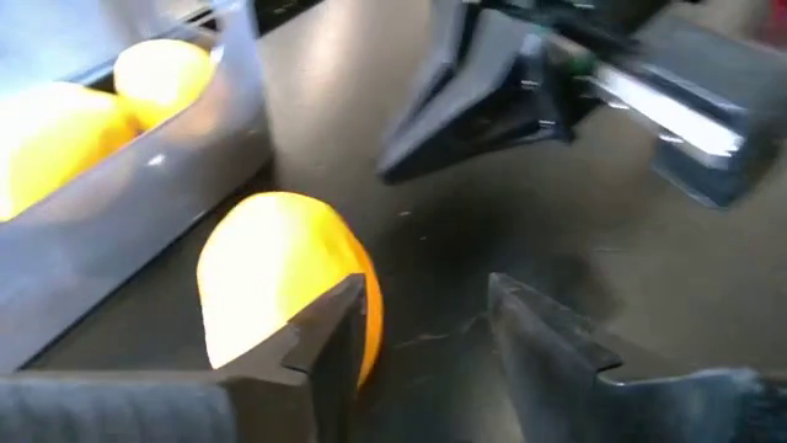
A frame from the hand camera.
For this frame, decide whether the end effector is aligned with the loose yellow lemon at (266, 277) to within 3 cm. no
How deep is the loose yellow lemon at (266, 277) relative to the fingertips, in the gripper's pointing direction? 6 mm
